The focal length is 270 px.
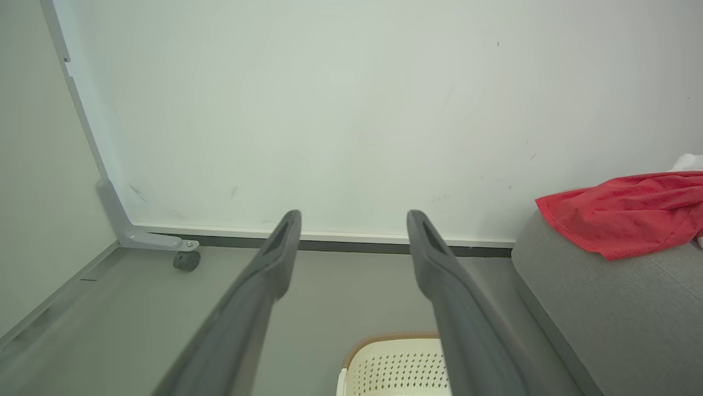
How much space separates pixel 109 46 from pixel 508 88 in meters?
0.89

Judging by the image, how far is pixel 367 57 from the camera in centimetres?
56.7

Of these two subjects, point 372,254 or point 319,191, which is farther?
point 372,254

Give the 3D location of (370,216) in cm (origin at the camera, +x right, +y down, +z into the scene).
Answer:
(4.8, 2.5, 76.8)

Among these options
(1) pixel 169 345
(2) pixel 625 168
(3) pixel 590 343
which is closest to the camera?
(3) pixel 590 343

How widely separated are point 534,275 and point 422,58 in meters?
0.56

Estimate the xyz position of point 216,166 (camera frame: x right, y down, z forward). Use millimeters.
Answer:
(-357, -106, 679)

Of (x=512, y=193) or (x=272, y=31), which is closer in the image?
(x=272, y=31)

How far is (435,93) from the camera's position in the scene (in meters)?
0.61

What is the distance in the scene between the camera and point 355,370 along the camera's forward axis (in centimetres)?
43.1

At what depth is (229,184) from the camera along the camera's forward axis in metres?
0.70

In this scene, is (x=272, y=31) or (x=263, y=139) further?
(x=263, y=139)

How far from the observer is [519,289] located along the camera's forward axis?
0.68m

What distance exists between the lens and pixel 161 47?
54.0 centimetres

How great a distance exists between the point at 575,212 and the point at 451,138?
30.7 centimetres

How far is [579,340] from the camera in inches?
18.96

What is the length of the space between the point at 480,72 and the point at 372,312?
0.62 meters

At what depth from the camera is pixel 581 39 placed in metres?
0.55

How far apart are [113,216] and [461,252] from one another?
3.217 ft

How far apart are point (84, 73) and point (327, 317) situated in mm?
787

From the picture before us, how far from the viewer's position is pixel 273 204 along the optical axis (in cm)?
73.8

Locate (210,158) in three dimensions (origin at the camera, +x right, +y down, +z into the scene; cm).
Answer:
(-36.5, -12.7, 66.7)

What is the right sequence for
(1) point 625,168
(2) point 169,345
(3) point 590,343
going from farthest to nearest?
(1) point 625,168 → (2) point 169,345 → (3) point 590,343
